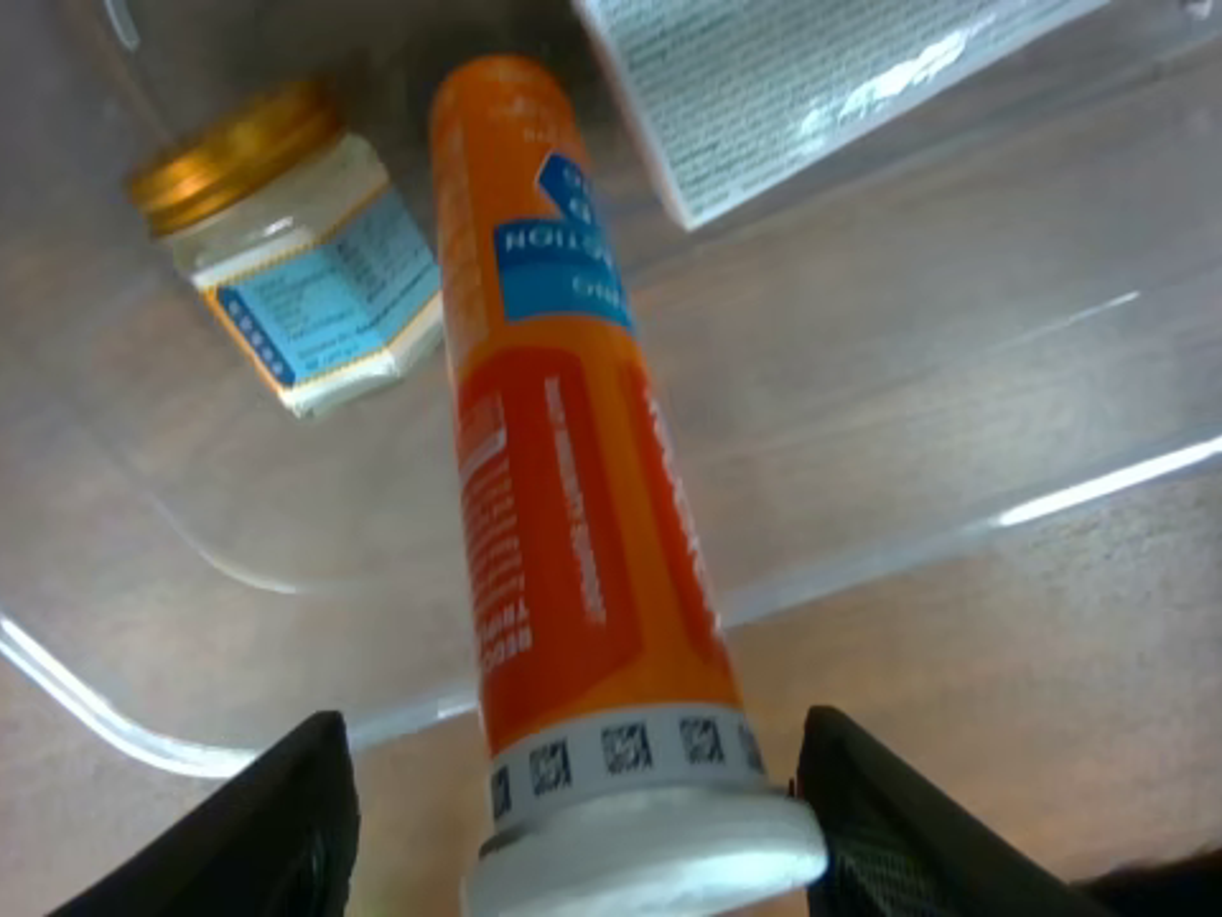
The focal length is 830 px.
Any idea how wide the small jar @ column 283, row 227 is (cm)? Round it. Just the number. 4
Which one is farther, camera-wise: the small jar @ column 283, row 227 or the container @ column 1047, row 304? container
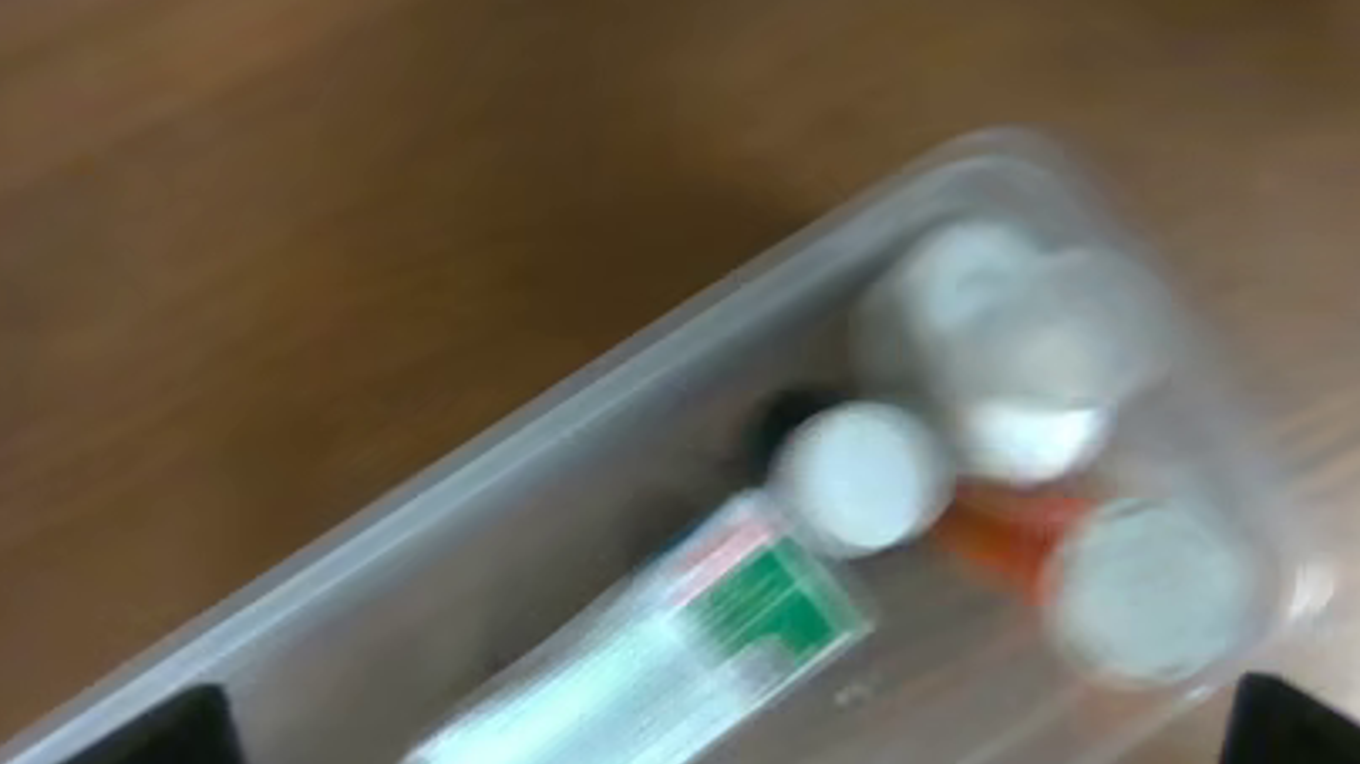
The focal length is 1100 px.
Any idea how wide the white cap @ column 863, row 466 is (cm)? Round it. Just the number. 3
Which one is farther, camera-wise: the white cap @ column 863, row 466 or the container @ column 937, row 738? container
